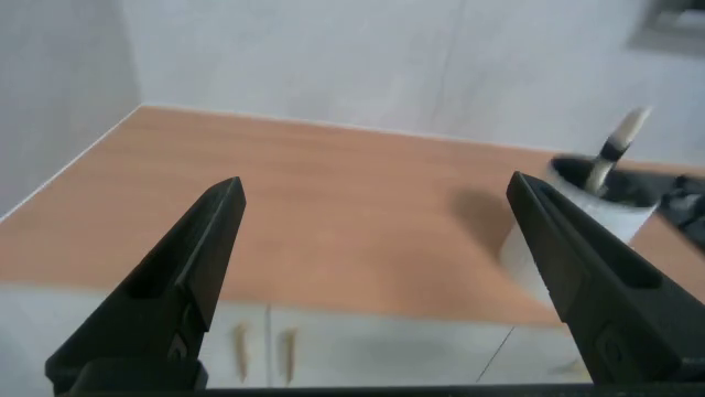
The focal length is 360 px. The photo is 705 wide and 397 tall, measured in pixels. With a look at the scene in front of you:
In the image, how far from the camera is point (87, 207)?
602 millimetres

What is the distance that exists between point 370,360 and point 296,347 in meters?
0.146

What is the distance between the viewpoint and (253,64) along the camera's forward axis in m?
0.895

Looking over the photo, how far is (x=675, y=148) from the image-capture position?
1088 mm

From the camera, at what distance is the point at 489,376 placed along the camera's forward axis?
2.401 feet

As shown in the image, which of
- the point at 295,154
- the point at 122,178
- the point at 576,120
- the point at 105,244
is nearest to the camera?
the point at 105,244

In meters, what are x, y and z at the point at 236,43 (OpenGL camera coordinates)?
(-0.283, 0.392, -0.862)

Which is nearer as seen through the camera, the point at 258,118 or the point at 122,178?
the point at 122,178

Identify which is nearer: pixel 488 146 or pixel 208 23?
pixel 208 23

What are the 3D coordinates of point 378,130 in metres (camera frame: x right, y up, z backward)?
(0.075, 0.207, -1.008)

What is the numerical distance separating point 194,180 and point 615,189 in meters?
0.722

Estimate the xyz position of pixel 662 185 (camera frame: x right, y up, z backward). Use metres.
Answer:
(0.859, 0.049, -0.963)

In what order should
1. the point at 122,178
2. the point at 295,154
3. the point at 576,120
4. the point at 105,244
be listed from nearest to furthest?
the point at 105,244
the point at 122,178
the point at 295,154
the point at 576,120

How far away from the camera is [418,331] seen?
1.948 feet

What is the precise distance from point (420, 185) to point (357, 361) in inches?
15.34

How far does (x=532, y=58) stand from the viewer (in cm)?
89.8

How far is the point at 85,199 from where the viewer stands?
61.8cm

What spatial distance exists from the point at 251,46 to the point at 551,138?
88.4cm

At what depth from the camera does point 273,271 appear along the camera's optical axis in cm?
54.6

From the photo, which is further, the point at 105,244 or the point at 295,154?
the point at 295,154

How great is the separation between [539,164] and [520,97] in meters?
0.192

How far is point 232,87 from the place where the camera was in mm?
933

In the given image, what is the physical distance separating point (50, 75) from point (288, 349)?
663 mm
